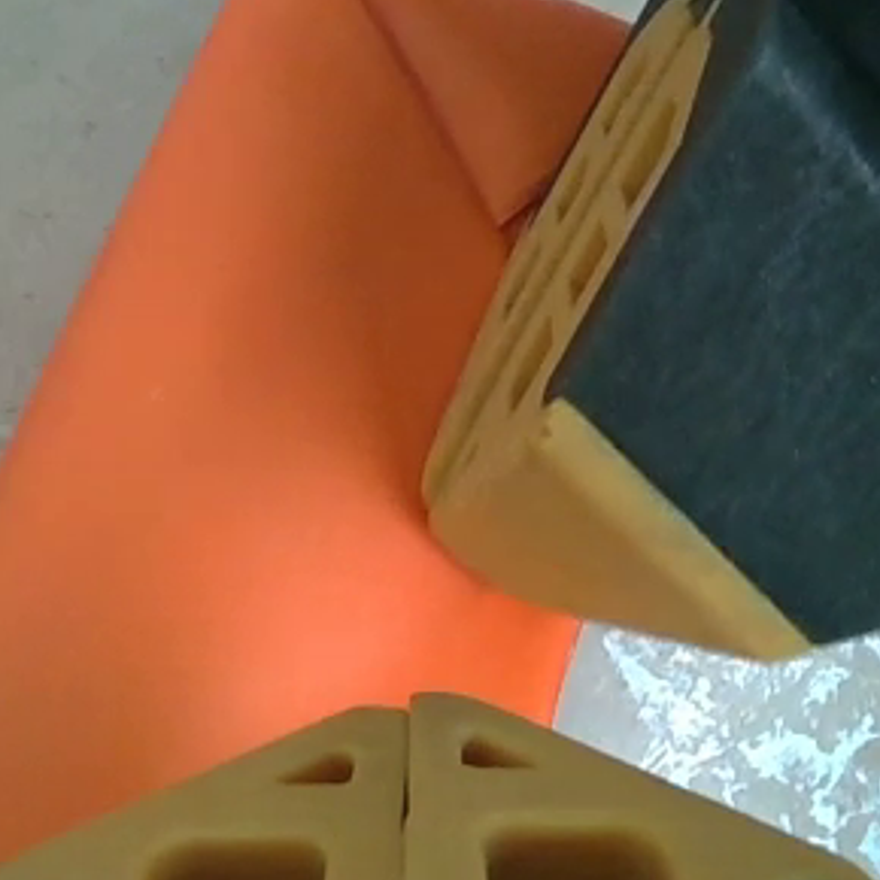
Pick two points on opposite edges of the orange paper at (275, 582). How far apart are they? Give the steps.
True size ≈ 6.9 cm
Edge pixels: (3, 455), (550, 712)
Apparent size = √((550 − 3)² + (712 − 455)²) = 604 px
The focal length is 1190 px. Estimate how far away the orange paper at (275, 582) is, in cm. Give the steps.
Depth = focal length × true size / apparent size = 1190 × 6.9 / 604 = 13.6 cm
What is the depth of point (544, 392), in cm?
10.4
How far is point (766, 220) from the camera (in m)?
0.092
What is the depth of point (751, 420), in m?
0.099
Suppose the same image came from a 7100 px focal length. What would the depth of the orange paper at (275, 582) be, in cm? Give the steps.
Depth = focal length × true size / apparent size = 7100 × 6.9 / 604 = 81.1 cm
